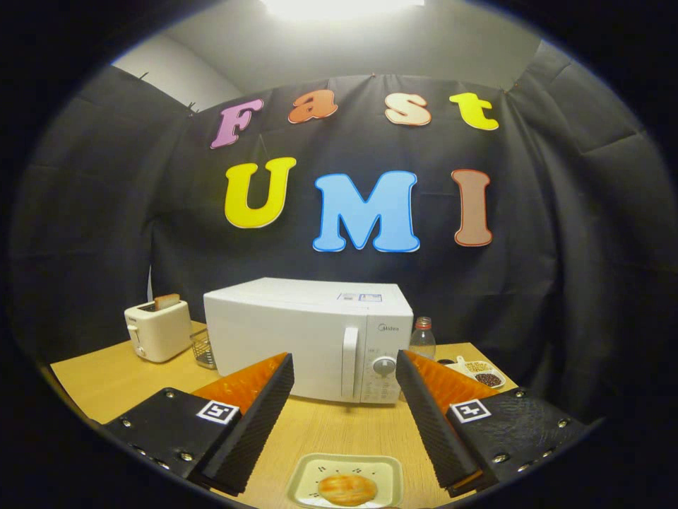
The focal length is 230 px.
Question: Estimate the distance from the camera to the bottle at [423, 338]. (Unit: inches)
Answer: ~14.7 inches.

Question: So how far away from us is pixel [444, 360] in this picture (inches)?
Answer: ~21.5 inches.

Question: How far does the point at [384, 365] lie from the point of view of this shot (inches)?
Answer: ~13.5 inches.

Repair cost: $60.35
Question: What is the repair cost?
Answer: $60.35

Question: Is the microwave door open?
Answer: No, it is closed.

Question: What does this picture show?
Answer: A two-jawed gripper is held over a wooden table with a white microwave, a toaster and a tray of food, in front of a black curtain with colourful letters.

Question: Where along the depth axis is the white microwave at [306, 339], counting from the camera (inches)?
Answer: ~14.4 inches.

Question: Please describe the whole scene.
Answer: A wooden table holds a white microwave, with a cream toaster to its left and a clear bottle and a light dish to its right. At the front, a pale tray with a golden-brown piece of food sits between the two black and orange gripper jaws. Behind the table hangs a black curtain with large colourful letters spelling "Fast UMI".

